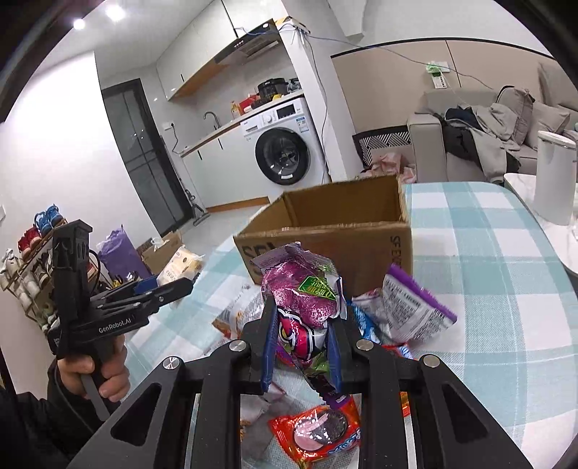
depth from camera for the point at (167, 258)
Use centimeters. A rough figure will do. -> About 134 cm.
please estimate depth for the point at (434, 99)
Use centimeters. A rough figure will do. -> About 118 cm.
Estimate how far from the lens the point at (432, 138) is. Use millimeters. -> About 901 mm.
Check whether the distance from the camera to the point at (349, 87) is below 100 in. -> Yes.
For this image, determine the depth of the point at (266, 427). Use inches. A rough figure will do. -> About 6 in.
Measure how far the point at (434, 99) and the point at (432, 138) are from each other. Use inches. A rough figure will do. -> About 29 in.
